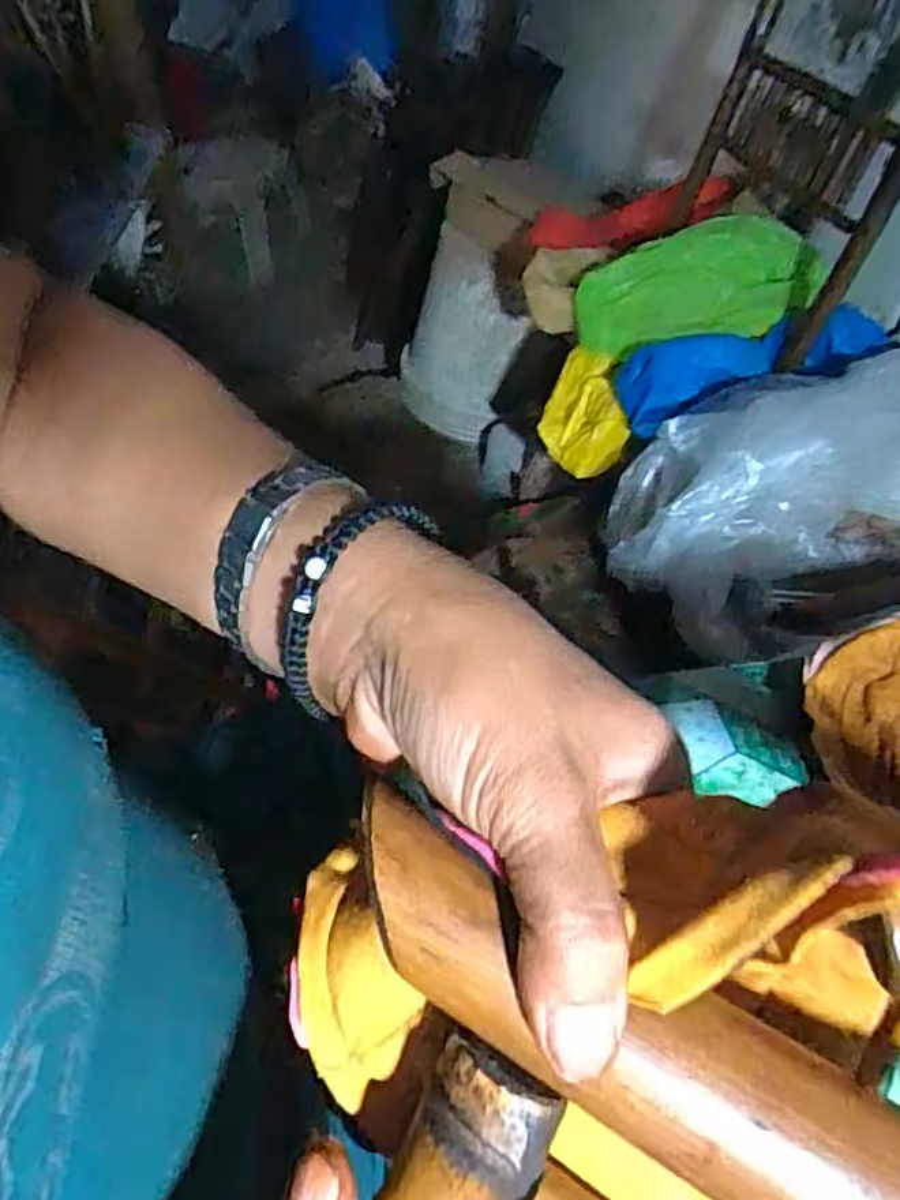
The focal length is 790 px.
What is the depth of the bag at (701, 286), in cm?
84.3
